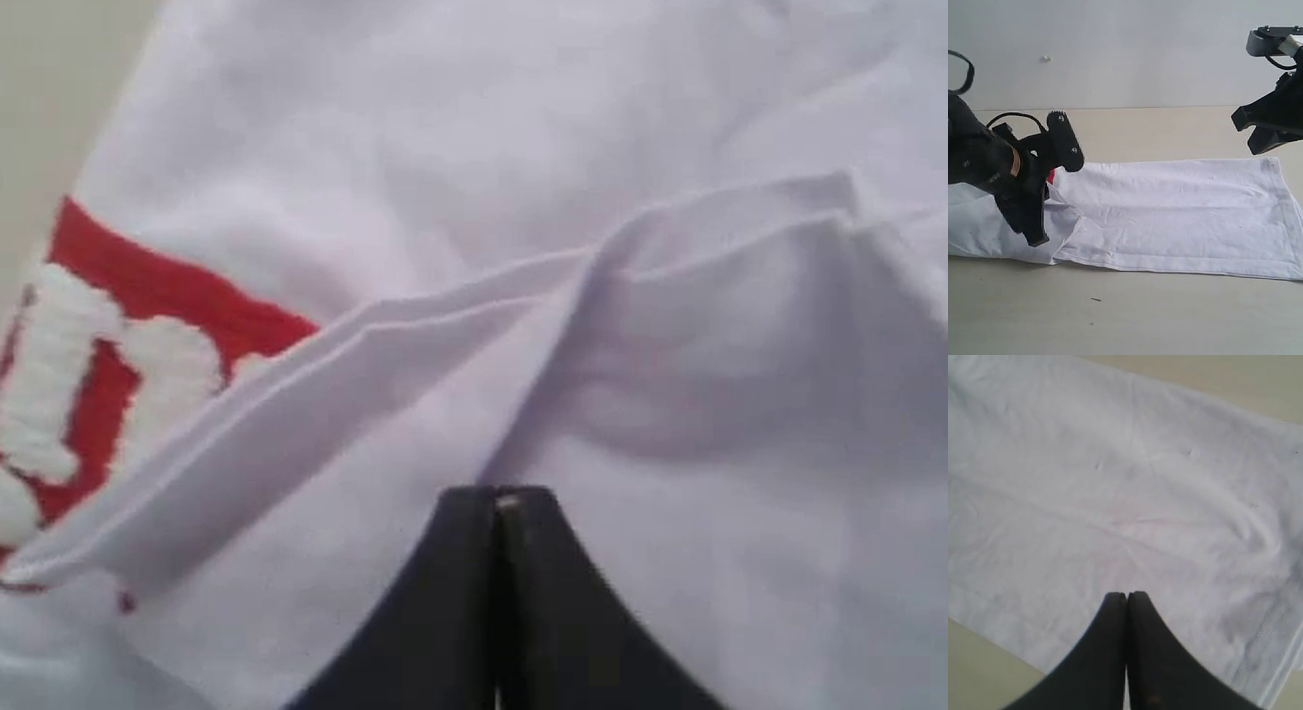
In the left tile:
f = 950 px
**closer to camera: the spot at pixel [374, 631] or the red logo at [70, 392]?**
The spot at pixel [374, 631].

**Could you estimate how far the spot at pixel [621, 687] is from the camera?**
7.5 cm.

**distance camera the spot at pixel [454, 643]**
8.2 cm.

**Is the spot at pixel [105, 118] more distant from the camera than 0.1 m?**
Yes.

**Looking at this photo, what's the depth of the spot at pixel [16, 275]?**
25.8 cm.

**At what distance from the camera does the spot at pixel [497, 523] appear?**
10.4 cm.

